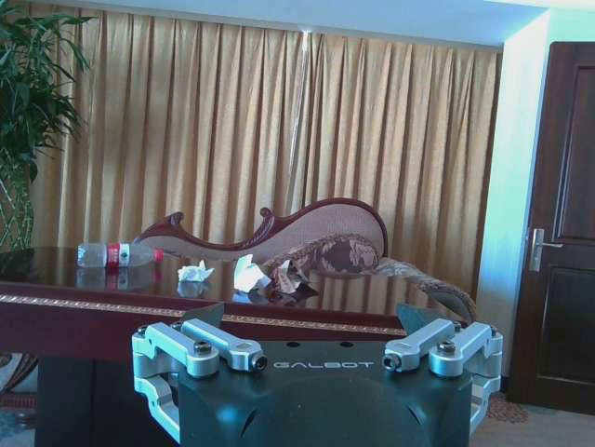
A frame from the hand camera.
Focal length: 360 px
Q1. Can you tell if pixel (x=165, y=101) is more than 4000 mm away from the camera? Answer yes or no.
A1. no

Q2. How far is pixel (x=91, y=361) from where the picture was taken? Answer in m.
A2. around 1.156 m

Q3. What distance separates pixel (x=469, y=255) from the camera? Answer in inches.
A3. around 115.8 in

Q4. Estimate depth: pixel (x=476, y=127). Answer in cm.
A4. around 290.4 cm

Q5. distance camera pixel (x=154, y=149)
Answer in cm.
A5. around 282.2 cm

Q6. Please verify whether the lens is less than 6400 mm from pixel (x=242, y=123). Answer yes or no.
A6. yes

